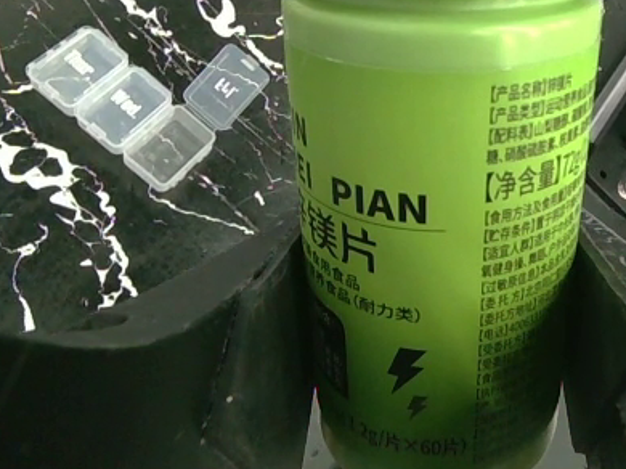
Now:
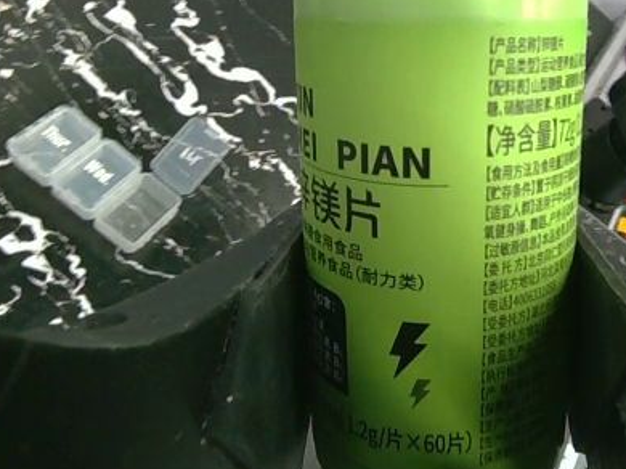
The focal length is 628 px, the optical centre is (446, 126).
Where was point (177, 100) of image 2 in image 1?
[213, 19]
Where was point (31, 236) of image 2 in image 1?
[57, 171]
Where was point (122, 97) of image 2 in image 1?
[153, 15]
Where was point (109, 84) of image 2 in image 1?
[139, 0]
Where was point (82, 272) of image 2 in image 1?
[112, 211]
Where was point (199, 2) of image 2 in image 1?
out of view
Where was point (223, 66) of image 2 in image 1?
out of view
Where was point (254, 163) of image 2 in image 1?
hidden
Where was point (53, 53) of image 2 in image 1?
out of view
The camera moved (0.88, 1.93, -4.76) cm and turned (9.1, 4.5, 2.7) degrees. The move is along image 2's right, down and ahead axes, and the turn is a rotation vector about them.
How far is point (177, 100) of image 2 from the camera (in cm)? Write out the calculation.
Match in image 1: (213, 19)
Lens distortion: small
With the camera's turn undone = (213, 19) rotated by (-9.1, -4.5, -2.7) degrees = (156, 130)
Parallax in y = 130 - 100 = 30 px
Pixels from centre = 130 - 126 = 4 px
Depth = (focal length * move down - pixels from centre * move ahead) / parallax = (628 * 1.93 - 4 * (-4.76)) / 30 = (1212.04 - (-19.04)) / 30 = 1231.08 / 30 = 41.0 cm
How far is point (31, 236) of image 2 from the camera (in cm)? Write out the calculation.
Match in image 1: (57, 171)
Lens distortion: too large to triangulate
Depth by eye ~ 32.6 cm
